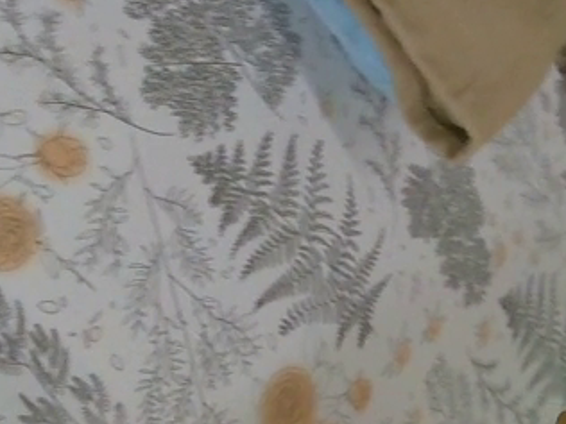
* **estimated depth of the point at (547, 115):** 56.9 cm
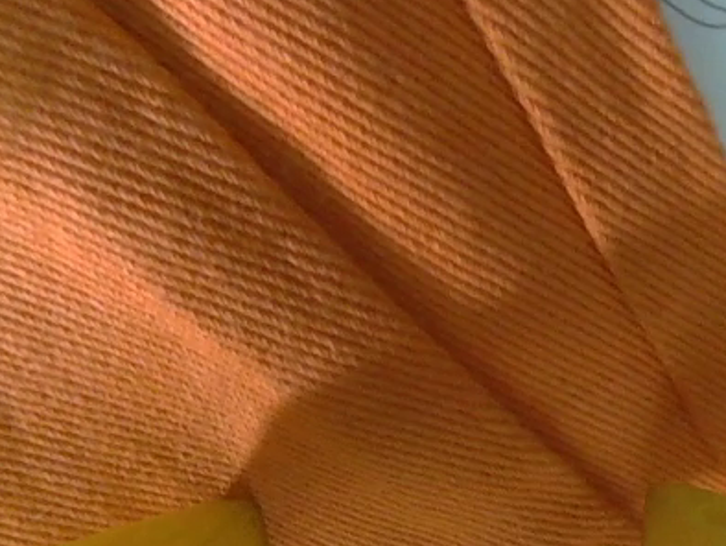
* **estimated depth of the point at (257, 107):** 7.5 cm
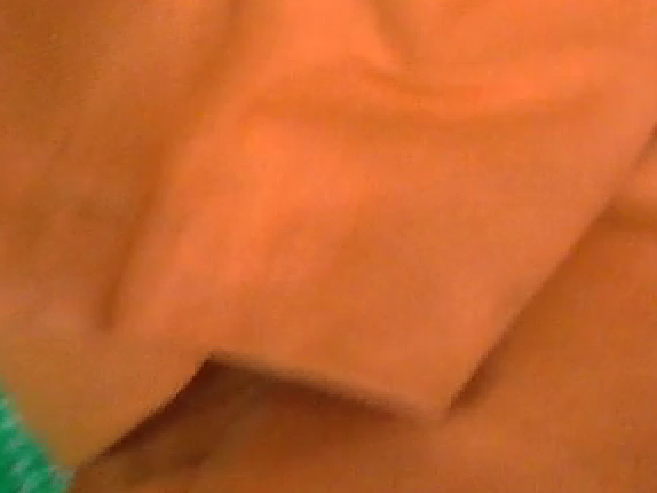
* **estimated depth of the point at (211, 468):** 19.7 cm
